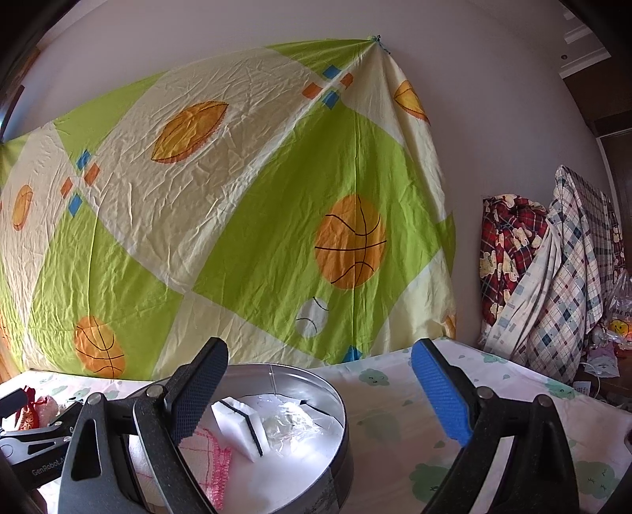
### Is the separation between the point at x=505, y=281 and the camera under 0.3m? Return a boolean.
false

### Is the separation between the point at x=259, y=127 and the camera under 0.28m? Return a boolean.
false

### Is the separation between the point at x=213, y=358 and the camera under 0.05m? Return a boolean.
false

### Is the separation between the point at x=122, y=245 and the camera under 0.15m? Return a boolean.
false

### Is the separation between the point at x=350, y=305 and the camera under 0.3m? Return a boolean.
false

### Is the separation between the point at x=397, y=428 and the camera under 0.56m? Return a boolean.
true

